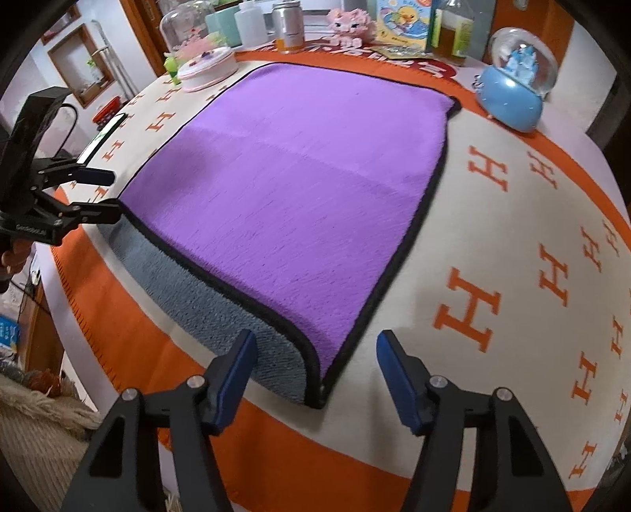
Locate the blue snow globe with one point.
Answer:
(512, 98)

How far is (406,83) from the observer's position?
0.711 feet

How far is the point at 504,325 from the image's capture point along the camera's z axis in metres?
0.128

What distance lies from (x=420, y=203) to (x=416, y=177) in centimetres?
2.6

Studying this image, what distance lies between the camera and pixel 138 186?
20.0cm

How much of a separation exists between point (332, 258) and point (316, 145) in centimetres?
10.7

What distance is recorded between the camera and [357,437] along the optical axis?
11.6cm

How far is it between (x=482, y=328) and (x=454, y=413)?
10.0 cm

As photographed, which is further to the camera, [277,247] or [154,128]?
[154,128]

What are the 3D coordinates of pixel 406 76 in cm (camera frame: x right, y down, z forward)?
(12.8, -27.6, 24.2)

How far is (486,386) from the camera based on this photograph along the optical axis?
116 millimetres

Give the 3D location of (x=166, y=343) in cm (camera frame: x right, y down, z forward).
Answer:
(-10.9, 5.3, 14.5)

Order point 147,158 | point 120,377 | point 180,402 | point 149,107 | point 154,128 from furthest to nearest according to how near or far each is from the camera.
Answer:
point 149,107, point 154,128, point 147,158, point 120,377, point 180,402

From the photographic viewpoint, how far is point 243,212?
0.171 metres

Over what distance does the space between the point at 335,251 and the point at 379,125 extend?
0.138 metres

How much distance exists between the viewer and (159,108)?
0.278 m

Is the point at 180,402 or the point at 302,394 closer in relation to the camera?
the point at 180,402

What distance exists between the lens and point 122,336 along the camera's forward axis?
5.86 inches
